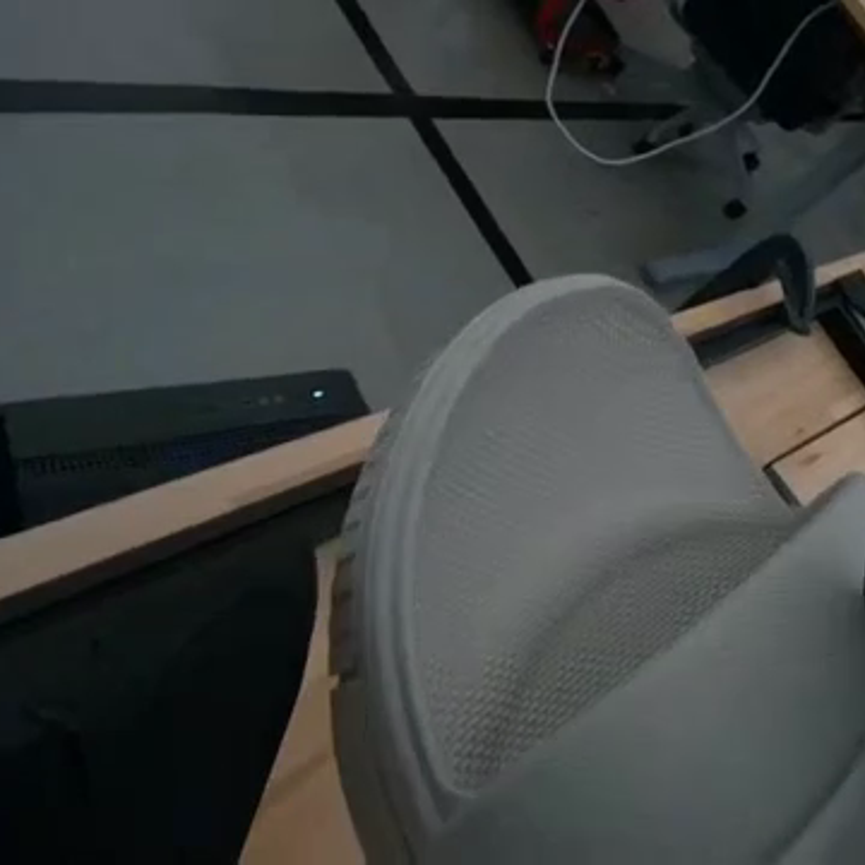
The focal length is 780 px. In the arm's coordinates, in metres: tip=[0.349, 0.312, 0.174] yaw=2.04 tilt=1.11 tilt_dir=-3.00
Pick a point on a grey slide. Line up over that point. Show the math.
Grey slide: pixel (640, 743)
Where the gripper would land: (556, 601)
Error right in the picture ~ -0.002 m
Error up in the picture ~ -0.026 m
Picture right, in the arm's axes = (cos(yaw), sin(yaw)) = (cos(2.04), sin(2.04)) = (-0.452, 0.892)
Picture up, in the arm's axes = (-sin(yaw), cos(yaw)) = (-0.892, -0.452)
Move = error right * picture right + error up * picture up = -0.002 * (-0.452, 0.892) + (-0.026) * (-0.892, -0.452) = (0.024, 0.010) m
Goal = tip + move = (0.349, 0.312) + (0.024, 0.010) = (0.373, 0.322) m
Distance to move = sqrt(0.024**2 + 0.010**2) = 0.026 m
Lined up already (within 0.02 m)? 0.026 >= 0.02, so no
